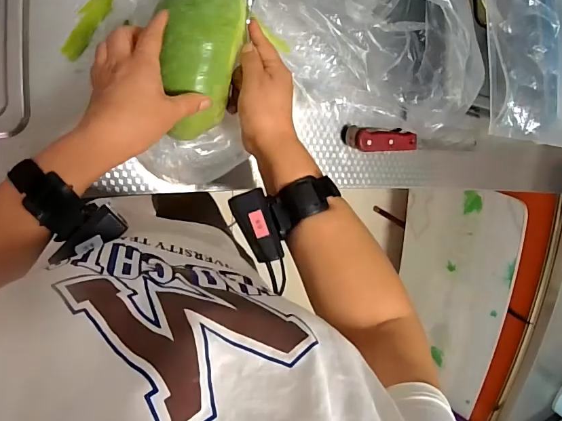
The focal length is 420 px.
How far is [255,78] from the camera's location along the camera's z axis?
0.400 metres

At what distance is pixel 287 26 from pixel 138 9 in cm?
18.4

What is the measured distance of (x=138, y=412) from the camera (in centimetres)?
17.2

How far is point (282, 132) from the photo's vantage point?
0.396 metres

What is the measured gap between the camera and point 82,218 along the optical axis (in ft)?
0.999

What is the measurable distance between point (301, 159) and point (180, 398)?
254mm

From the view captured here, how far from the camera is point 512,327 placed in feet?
3.318

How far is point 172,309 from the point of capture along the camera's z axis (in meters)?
0.236

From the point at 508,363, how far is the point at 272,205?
1.047 metres

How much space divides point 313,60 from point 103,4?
0.269m

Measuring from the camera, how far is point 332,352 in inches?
9.91

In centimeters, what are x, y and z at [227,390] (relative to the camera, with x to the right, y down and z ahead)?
(-2.7, 9.7, 21.0)

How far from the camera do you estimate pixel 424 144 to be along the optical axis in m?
0.616

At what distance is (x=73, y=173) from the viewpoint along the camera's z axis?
0.286 metres

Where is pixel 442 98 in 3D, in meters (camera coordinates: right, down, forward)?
(0.204, -0.140, 0.477)

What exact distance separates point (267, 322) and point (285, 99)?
0.776 ft

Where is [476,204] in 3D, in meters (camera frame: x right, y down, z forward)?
(0.544, -0.029, 1.063)
